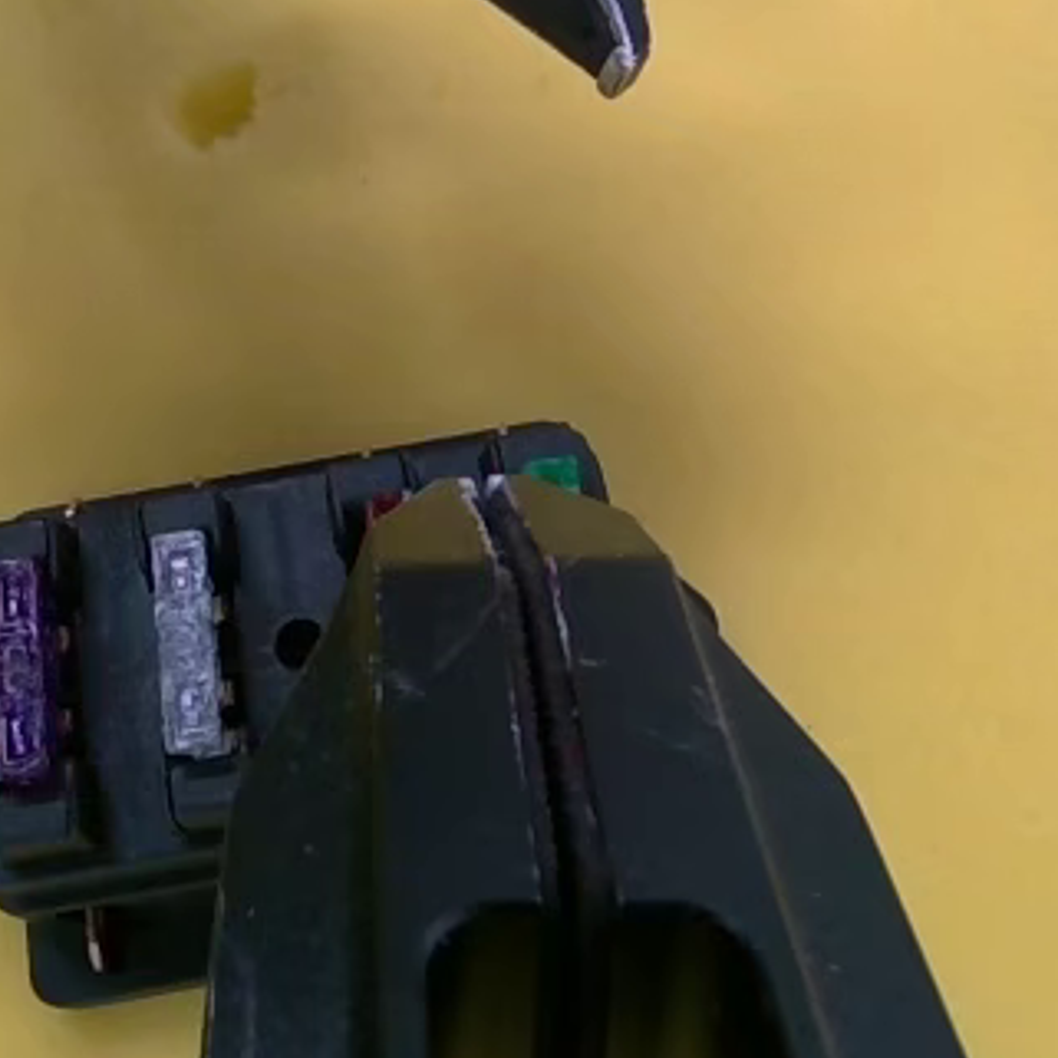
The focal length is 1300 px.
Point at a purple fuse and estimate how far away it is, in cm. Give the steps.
Position in the image: (24, 693)
Endpoints: (19, 561), (25, 788)
Size in pixels = sqrt((25 - 19)^2 + (788 - 561)^2) = 227 px
Real size: about 2.1 cm
Distance from the camera = focal length * real size / size in pixels = 1300 * 2.1 / 227 = 12.0 cm
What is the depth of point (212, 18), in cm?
17.4
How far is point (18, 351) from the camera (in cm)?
15.5
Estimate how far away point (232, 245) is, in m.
0.160
